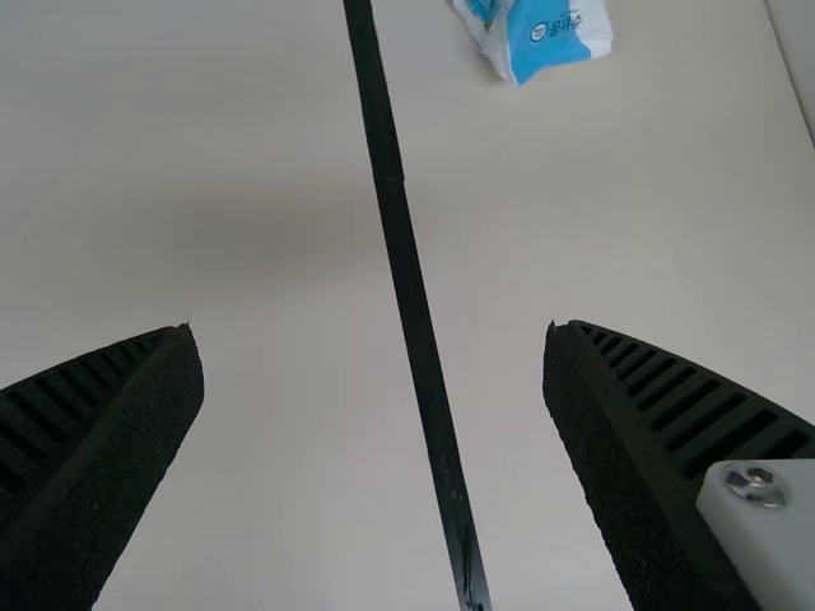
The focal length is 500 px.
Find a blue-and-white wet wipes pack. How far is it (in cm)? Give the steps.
Location: (525, 37)
Opposite edges: (478, 42), (610, 42)
Apparent size = 610 - 478 = 132 px
Real size: about 9.1 cm
Depth = focal length * real size / apparent size = 500 * 9.1 / 132 = 34.5 cm
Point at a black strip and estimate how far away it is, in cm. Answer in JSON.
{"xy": [380, 127], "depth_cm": 32.1}
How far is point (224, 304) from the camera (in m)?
0.288
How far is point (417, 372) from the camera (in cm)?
29.5
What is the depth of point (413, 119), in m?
0.325
